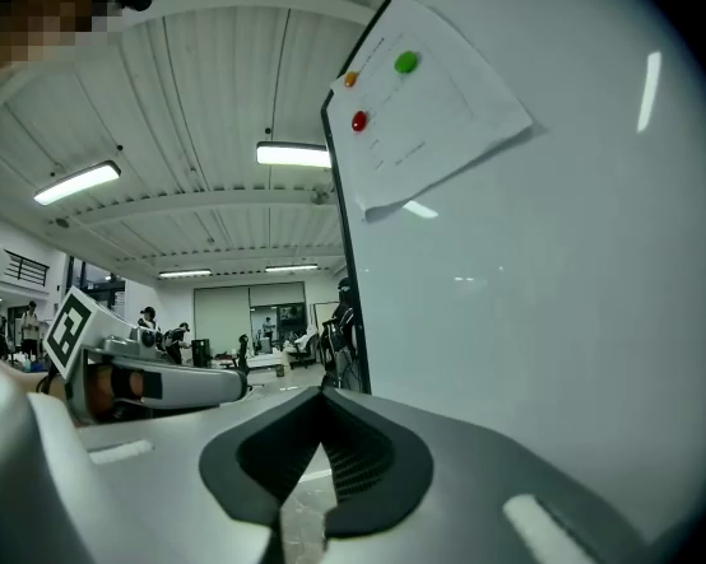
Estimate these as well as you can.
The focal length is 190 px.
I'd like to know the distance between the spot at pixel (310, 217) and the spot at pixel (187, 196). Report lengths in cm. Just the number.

173

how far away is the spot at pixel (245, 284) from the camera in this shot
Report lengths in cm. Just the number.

394

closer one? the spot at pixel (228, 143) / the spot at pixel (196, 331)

spot at pixel (228, 143)

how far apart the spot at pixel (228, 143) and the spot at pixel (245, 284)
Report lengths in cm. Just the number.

323

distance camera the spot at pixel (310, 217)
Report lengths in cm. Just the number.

290

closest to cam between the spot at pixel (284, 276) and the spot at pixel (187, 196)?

spot at pixel (187, 196)

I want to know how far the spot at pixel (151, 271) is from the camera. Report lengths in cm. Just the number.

273

